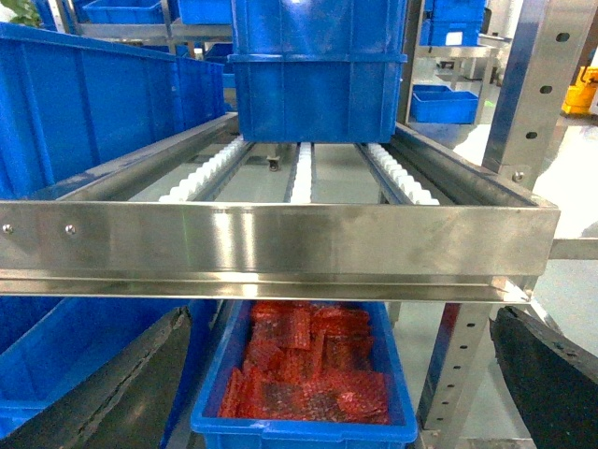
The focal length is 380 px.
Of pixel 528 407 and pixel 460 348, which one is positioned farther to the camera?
pixel 460 348

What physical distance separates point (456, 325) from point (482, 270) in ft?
0.855

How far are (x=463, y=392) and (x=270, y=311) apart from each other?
462 millimetres

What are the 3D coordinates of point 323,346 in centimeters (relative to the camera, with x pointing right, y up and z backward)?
(4.1, -25.7, -85.0)

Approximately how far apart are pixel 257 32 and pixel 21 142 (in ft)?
1.596

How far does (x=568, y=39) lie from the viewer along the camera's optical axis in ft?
1.191

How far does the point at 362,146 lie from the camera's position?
801mm

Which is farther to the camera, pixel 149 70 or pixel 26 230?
pixel 149 70

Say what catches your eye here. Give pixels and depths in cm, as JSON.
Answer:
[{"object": "red-packet crate", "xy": [308, 432], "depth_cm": 55.4}]

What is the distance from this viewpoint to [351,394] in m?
0.692

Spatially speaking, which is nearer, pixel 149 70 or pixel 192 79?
pixel 149 70

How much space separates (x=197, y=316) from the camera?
0.902 m

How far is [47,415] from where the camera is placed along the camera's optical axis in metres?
0.062

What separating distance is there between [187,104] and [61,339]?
607 mm

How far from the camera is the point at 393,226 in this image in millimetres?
328

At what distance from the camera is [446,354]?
0.607 meters

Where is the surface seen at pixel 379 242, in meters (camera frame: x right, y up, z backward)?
(0.066, -0.009, -0.334)

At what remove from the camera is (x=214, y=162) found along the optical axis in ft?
1.944
